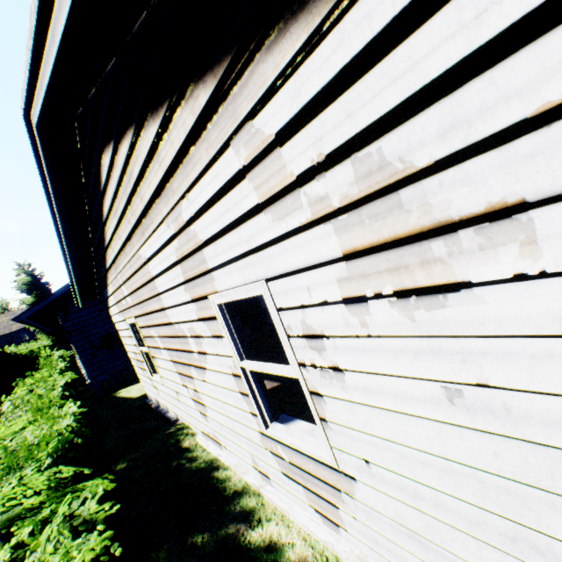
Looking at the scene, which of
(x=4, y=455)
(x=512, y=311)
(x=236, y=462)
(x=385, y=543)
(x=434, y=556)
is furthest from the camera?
(x=236, y=462)

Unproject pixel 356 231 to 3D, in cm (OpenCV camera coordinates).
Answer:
(37, -24, 138)

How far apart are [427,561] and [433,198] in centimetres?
231

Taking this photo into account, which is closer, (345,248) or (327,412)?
(345,248)

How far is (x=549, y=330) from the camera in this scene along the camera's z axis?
3.17 ft

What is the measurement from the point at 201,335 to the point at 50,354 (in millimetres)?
8695

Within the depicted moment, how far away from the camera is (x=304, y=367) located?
209cm

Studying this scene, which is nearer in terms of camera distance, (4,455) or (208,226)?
(208,226)

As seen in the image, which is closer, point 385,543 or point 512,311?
point 512,311

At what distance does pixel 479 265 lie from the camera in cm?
105

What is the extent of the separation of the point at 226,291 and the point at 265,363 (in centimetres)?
75

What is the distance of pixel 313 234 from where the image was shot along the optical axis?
1.59m

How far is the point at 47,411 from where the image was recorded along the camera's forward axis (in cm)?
421

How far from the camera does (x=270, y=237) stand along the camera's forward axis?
1865 mm

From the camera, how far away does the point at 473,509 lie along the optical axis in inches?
56.6

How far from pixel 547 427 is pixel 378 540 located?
6.01 ft

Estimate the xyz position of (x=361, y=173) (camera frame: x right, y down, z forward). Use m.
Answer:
(0.36, -0.48, 1.26)

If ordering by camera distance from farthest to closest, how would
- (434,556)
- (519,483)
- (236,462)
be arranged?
(236,462), (434,556), (519,483)

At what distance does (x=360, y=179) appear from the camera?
127 cm

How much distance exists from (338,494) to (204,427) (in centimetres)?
320

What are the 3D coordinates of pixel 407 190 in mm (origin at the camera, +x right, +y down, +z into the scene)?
(516, -370, 1143)

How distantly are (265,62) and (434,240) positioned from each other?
1210 millimetres

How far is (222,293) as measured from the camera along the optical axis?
103 inches
